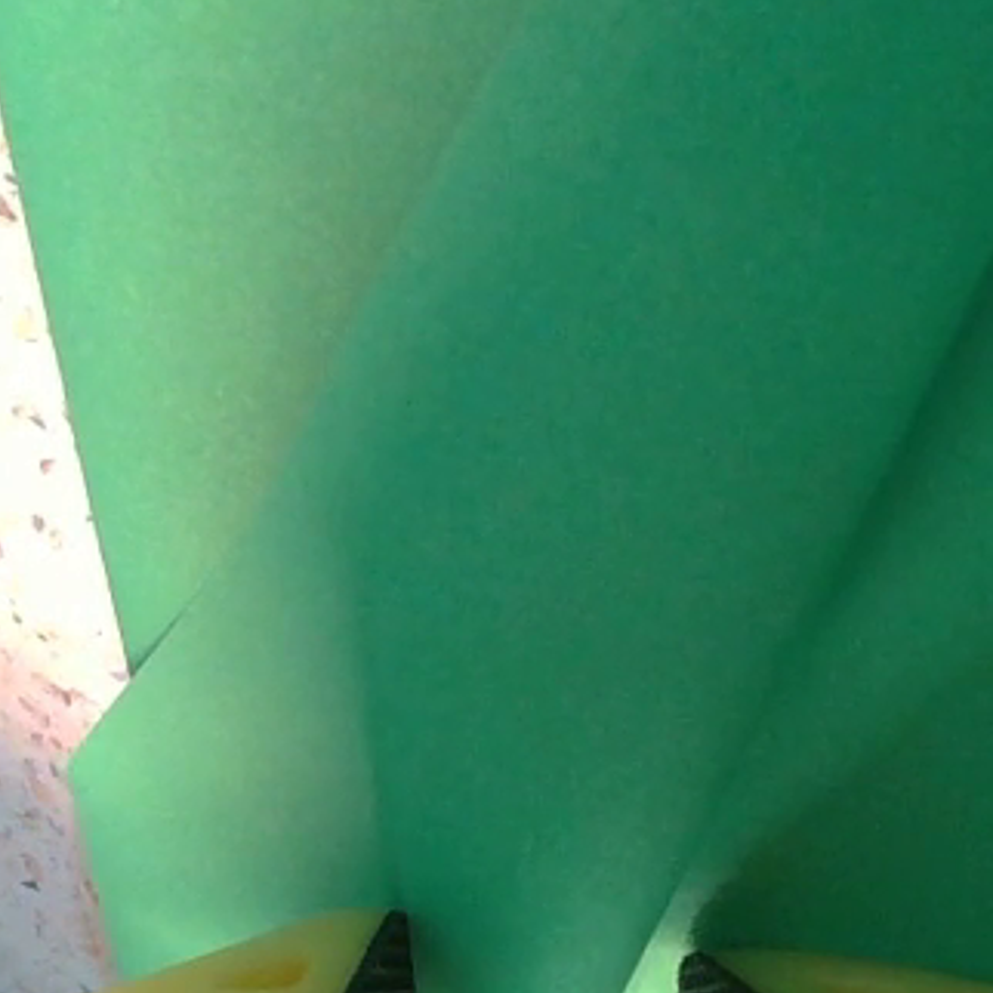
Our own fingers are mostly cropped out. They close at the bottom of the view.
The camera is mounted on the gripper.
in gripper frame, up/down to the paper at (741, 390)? 4.9cm up.
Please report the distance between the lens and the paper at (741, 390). 6.8cm.
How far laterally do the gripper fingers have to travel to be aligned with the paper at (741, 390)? 0.9cm to the right.
